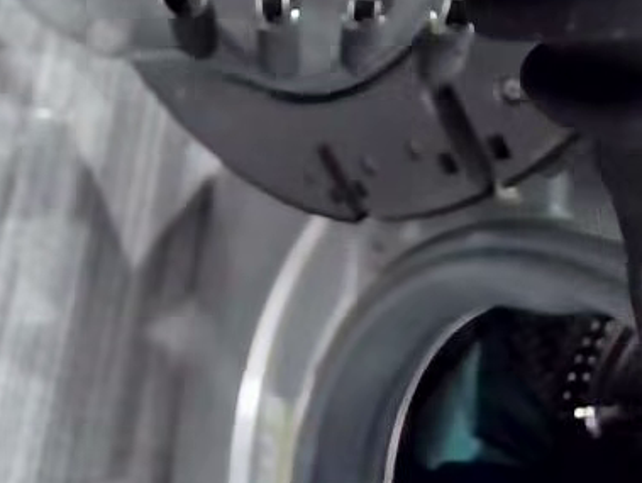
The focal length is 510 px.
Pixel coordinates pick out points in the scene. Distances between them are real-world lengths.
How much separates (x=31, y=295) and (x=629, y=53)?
569mm

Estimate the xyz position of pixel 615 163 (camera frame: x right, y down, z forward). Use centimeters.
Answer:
(4.2, -1.1, 7.2)

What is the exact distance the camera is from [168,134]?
595 mm

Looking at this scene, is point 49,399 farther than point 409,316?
Yes

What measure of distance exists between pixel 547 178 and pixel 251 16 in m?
0.135

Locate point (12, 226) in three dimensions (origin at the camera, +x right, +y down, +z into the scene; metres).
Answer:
(-0.310, -0.017, 0.509)

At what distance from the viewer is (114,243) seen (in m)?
0.559

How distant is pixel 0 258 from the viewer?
0.503 metres

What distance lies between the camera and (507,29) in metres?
0.067

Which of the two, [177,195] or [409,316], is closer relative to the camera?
[409,316]

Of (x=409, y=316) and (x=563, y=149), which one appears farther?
(x=409, y=316)

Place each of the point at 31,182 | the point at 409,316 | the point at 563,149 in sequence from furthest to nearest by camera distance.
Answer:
1. the point at 31,182
2. the point at 409,316
3. the point at 563,149

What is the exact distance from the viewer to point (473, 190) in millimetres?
213

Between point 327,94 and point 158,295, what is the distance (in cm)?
41.8

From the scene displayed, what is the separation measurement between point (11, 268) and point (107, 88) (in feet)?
0.711

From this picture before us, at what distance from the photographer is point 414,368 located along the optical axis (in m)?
0.353

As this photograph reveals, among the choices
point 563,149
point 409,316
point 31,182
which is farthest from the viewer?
point 31,182

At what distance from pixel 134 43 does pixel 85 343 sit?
39.7cm

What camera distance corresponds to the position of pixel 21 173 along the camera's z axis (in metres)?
0.514

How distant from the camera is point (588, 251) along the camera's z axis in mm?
210

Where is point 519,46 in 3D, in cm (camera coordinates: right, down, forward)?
(5.6, -5.5, 13.9)

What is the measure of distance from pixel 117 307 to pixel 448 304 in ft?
1.294

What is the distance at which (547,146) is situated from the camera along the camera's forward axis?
0.568ft
